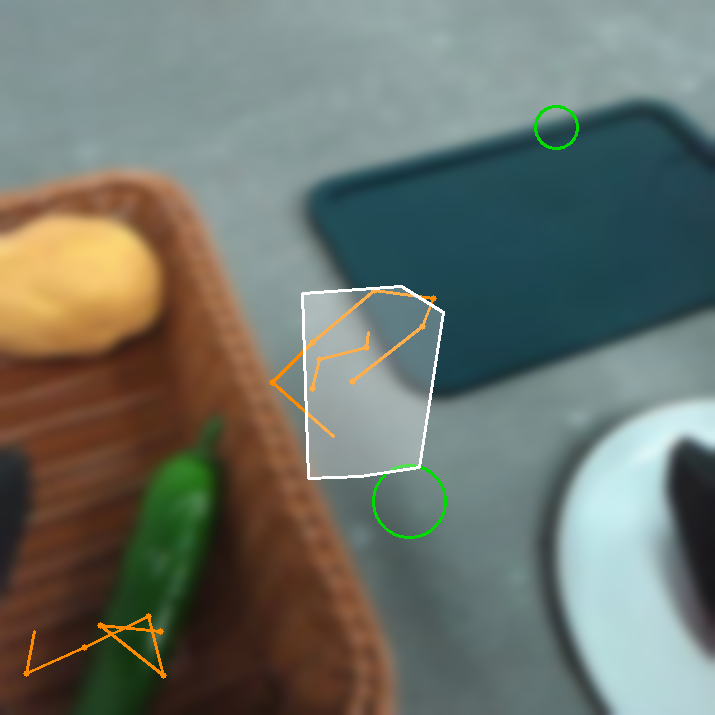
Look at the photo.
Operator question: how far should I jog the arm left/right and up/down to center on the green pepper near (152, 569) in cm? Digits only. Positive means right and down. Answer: -7.7, 15.4
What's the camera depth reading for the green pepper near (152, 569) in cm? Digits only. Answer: 32.8
